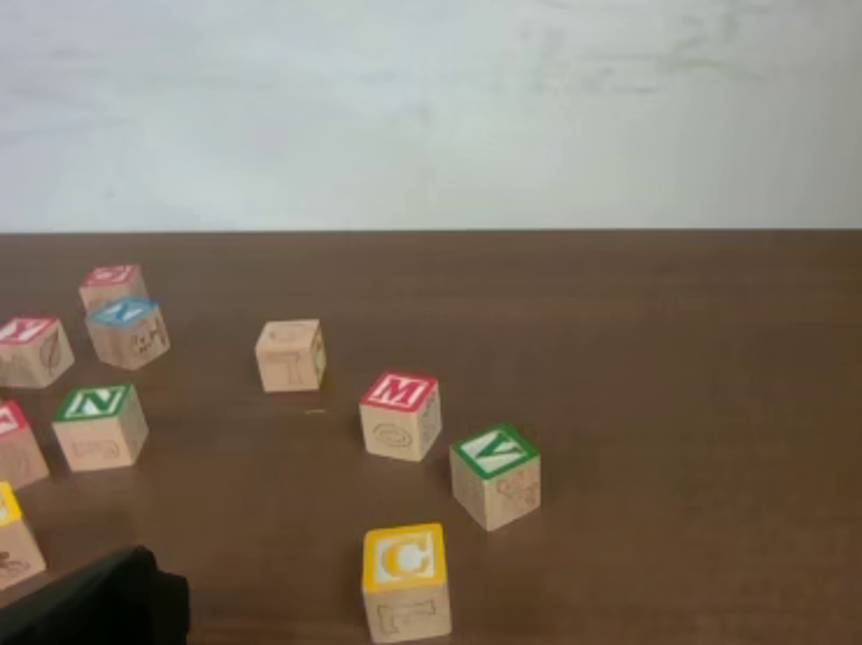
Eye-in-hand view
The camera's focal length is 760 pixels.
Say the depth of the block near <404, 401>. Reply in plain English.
The block near <404, 401> sits about 37.0 cm away.
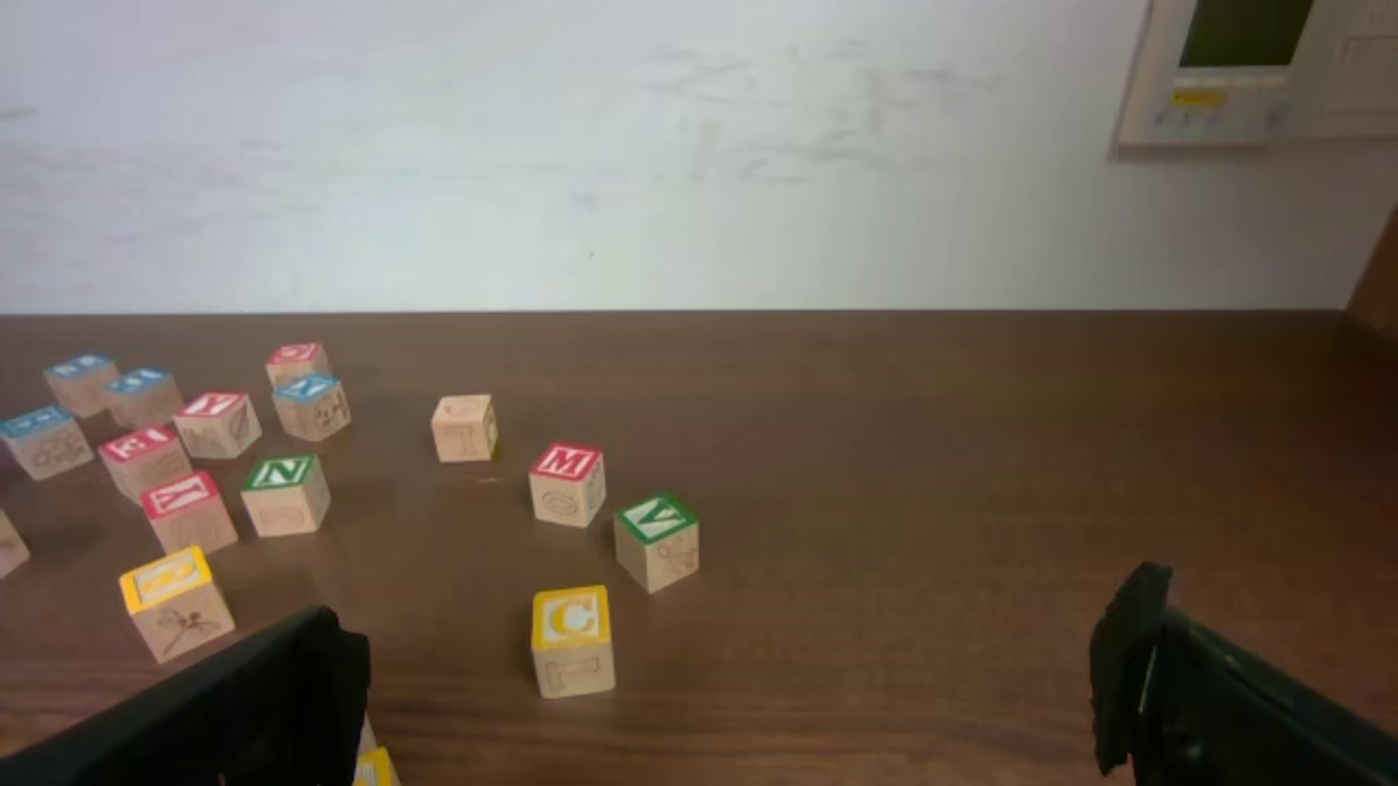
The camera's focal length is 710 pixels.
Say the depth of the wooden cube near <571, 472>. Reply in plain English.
The wooden cube near <571, 472> sits about 36.9 cm away.
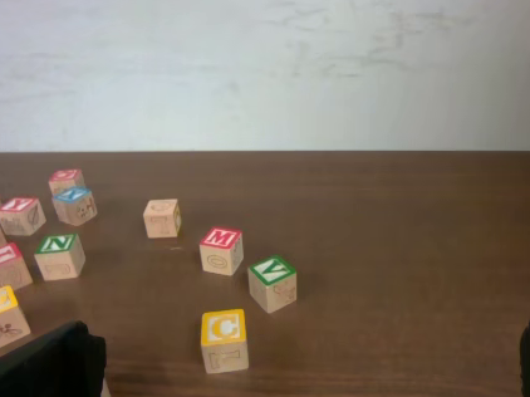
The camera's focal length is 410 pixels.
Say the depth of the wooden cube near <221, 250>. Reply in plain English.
The wooden cube near <221, 250> sits about 36.6 cm away.
